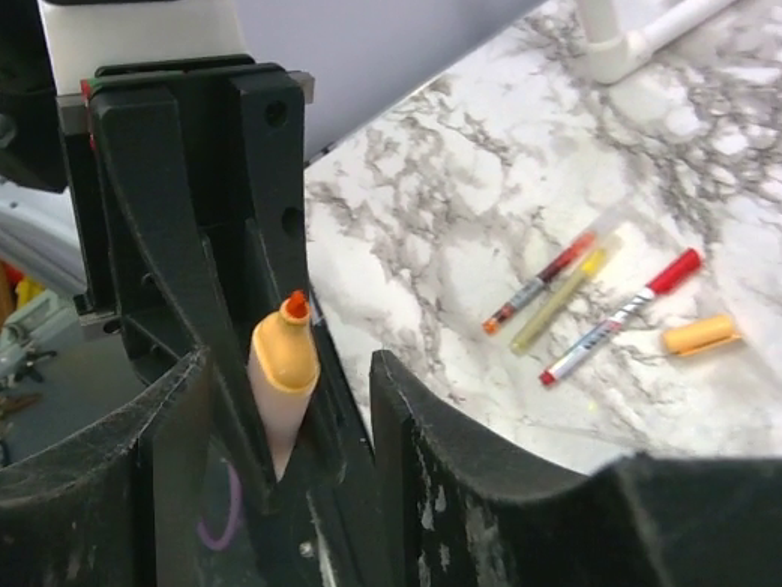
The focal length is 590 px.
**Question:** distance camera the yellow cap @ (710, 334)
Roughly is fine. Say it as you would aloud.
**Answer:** Thirty-seven centimetres.

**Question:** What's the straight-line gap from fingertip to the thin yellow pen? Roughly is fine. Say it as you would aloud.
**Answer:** Thirty-seven centimetres.

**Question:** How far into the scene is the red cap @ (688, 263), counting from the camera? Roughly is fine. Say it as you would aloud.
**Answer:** Forty-one centimetres.

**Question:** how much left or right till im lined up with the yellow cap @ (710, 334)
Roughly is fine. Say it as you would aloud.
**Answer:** Right twenty-six centimetres.

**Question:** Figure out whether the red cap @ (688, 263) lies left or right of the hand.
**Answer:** Right.

